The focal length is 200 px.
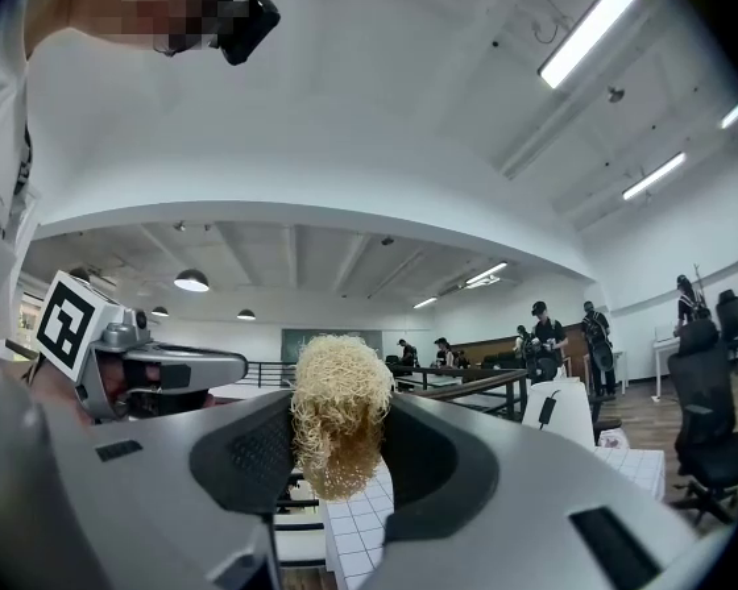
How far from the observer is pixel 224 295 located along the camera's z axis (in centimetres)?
586.1

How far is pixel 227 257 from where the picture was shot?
415.2 centimetres

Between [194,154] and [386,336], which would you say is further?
[386,336]

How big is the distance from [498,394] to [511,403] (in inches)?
13.45

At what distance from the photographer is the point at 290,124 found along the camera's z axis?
53.80 inches

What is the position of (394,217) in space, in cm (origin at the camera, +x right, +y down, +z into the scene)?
(18.7, -54.4, 136.2)

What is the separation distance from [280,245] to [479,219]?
13.217 ft

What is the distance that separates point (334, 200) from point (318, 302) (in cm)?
581.5

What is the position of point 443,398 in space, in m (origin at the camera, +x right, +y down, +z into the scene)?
(0.476, 0.642, 1.137)

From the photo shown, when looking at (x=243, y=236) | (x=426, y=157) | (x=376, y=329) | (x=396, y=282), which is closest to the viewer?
(x=426, y=157)

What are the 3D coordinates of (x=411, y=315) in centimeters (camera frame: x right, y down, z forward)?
(165.0, 77.9, 759.0)

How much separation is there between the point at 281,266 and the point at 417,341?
544.4cm

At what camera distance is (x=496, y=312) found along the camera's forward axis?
537.7 centimetres

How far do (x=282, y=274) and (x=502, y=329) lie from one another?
6625mm

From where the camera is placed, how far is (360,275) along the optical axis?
5.983m

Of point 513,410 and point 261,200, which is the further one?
point 513,410

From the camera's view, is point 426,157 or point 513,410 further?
point 426,157

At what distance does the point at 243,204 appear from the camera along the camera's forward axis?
1.061 meters

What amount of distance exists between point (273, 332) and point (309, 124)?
6.173 meters

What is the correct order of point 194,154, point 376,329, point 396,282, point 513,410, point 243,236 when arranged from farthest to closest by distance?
point 376,329
point 396,282
point 243,236
point 513,410
point 194,154

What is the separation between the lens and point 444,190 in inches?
66.57

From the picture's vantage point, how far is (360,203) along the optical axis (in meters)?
1.311

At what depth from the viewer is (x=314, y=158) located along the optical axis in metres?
1.332
